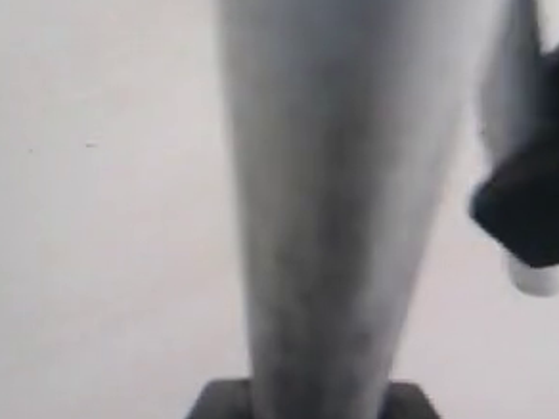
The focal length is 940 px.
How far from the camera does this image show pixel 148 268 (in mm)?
305

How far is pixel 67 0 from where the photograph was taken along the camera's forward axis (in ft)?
0.94

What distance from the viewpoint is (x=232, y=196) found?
307 millimetres

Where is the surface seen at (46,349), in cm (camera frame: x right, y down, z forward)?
(-7.3, 4.4, 30.2)

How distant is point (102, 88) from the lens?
0.29m

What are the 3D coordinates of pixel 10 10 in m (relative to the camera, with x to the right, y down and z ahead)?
(-0.080, -0.059, 0.283)

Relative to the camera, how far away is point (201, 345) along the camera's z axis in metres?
0.31

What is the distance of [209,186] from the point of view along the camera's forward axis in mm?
304

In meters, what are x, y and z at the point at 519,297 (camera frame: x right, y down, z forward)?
(0.086, 0.032, 0.335)

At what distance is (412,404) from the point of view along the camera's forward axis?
108 mm

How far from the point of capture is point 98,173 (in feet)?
0.97

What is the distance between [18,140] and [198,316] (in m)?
0.08

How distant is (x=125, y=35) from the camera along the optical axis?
291mm
